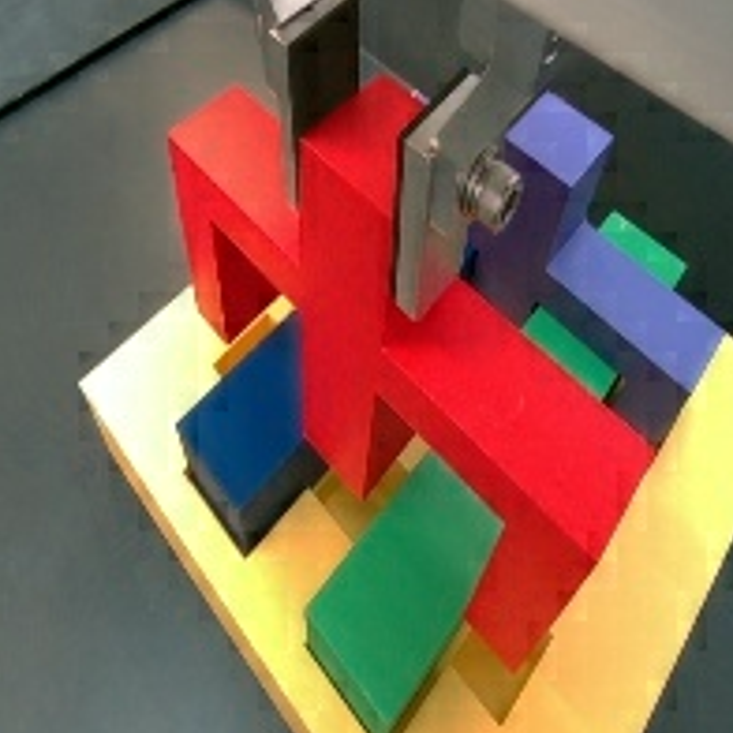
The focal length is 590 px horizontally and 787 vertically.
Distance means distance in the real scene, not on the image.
straight-line distance the point at <648, 188> to the point at <177, 342> - 280 millimeters
the point at <177, 342> observed depth - 263 millimeters
depth to the point at <484, 689> - 213 millimeters
viewer distance to the point at <656, 203> - 354 millimeters
lens-to-point at <383, 192> distance - 127 millimeters
the point at <334, 297> camera range - 153 millimeters
